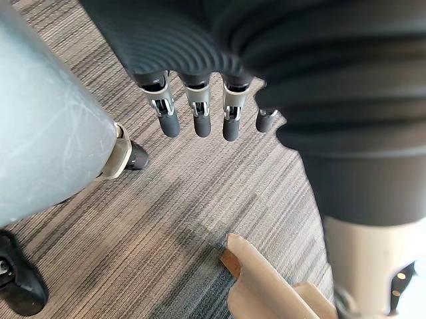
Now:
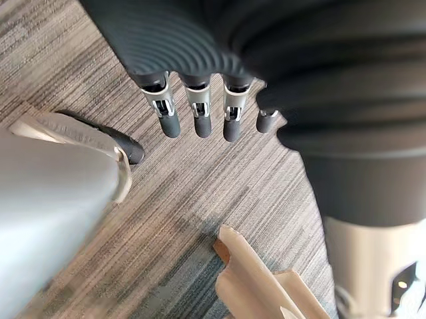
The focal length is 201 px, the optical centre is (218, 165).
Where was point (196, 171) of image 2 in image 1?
[201, 178]
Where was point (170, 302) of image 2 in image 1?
out of view
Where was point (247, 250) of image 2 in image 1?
[259, 260]
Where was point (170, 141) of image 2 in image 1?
[175, 146]
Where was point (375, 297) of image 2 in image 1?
on the gripper
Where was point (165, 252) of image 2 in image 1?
[169, 266]
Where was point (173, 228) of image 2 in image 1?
[178, 240]
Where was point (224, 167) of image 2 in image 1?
[231, 173]
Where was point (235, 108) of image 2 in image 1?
on the gripper
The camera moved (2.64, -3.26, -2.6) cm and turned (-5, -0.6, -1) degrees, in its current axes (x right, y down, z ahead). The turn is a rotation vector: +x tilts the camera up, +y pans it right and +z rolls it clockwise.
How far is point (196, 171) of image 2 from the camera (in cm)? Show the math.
Match in image 1: (201, 178)
Lens distortion: small
Without the rotation = (201, 178) rotated by (5, 0.6, 1) degrees = (203, 160)
Shift in y = 160 - 171 = -11 px
Pixels from centre = 160 - 165 = -5 px
Depth = (focal length × move down - pixels from centre × move ahead) / shift = (201 × (-3.26) - (-5) × (-2.6)) / (-11) = (-655.26 - 13) / (-11) = -668.26 / (-11) = 60.8 cm
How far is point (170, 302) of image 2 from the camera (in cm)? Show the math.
Match in image 1: out of view, so can't triangulate
Depth ≈ 59.1 cm
